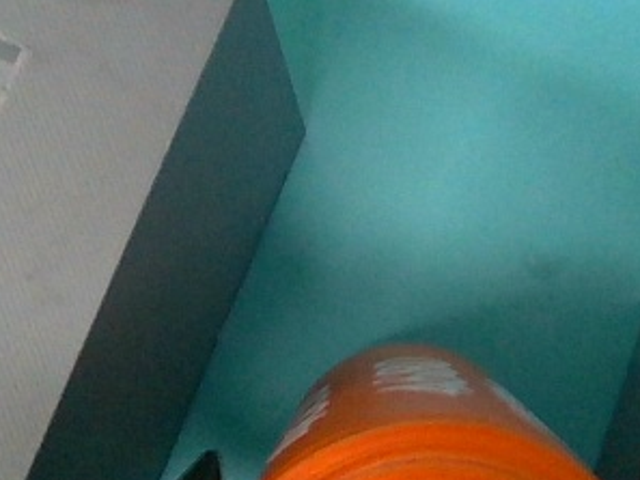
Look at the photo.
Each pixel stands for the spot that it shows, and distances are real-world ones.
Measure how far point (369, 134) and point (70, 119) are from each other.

88 mm.

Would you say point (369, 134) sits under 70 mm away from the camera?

No.

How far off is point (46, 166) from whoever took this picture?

95 mm.

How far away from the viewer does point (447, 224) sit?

171 mm.

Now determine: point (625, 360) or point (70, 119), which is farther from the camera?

Point (625, 360).

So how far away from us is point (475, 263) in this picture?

170 mm.

